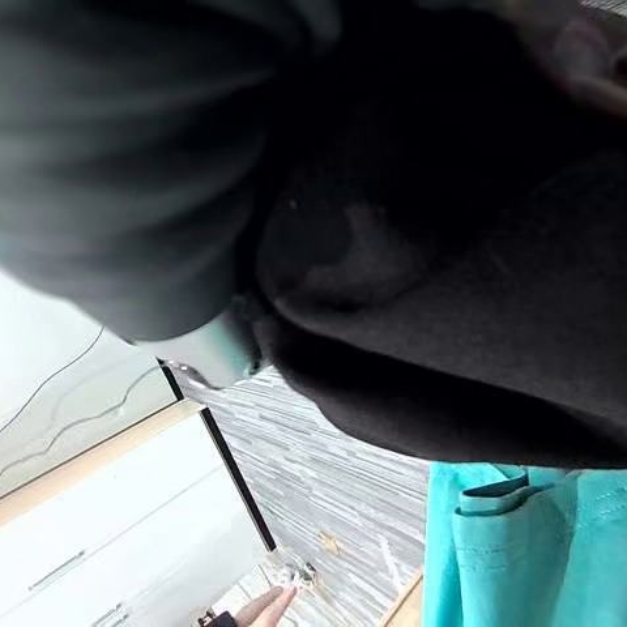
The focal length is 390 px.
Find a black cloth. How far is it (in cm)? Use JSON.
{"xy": [508, 273], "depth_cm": 7.4}
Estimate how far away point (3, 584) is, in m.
1.35
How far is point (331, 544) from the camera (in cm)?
156.0
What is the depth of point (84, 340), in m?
1.67
